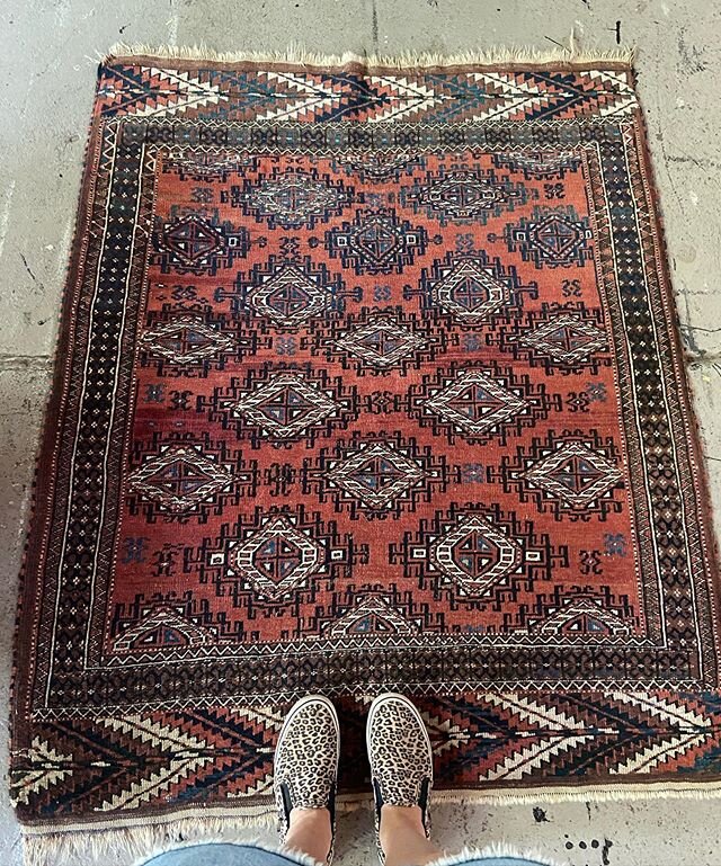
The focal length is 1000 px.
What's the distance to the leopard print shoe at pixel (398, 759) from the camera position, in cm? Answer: 143
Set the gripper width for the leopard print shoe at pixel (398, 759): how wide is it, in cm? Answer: 9
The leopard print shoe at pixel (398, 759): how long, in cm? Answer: 24
